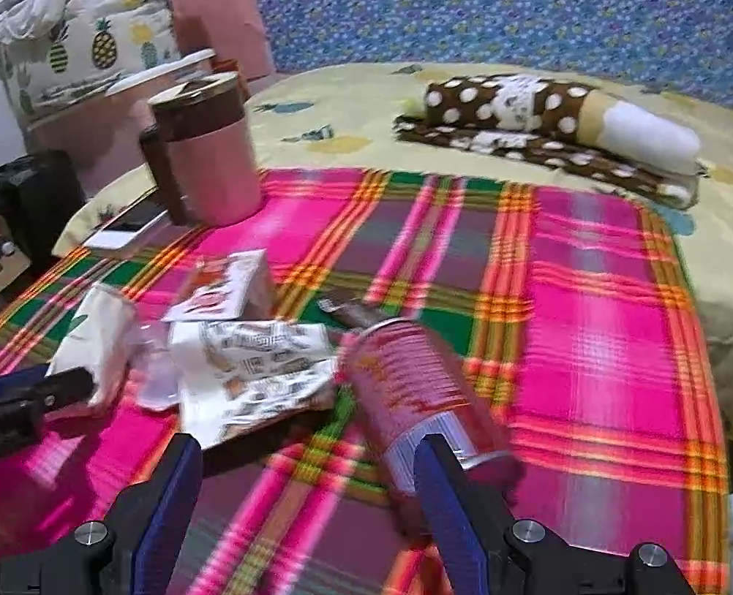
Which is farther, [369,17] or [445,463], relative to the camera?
[369,17]

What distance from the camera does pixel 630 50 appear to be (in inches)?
38.55

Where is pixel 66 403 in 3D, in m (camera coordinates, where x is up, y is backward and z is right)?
(-0.054, -0.196, -0.157)

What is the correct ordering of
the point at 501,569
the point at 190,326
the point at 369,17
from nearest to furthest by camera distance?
the point at 501,569
the point at 190,326
the point at 369,17

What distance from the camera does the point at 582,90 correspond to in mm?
579

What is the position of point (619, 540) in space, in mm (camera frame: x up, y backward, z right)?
(-99, -151, 113)

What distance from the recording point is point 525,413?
21.1 cm

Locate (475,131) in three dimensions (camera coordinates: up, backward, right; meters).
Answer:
(0.266, -0.680, 0.181)

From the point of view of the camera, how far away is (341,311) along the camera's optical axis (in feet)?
0.91

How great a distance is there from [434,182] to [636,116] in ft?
1.23

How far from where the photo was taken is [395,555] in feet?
0.53

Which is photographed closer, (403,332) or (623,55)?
(403,332)

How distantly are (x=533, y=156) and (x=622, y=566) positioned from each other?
0.66m

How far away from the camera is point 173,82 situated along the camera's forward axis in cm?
99.1

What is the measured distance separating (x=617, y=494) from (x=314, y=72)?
4.642ft

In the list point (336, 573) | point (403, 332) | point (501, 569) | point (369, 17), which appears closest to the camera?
point (501, 569)

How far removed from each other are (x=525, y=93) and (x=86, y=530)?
72.4 cm

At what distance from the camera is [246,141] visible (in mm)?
386

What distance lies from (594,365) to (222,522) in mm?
210

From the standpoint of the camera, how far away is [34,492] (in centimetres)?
18.6

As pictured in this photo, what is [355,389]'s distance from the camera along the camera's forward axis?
19.2 cm

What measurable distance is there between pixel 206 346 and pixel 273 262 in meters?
0.14

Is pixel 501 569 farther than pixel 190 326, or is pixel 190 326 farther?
pixel 190 326
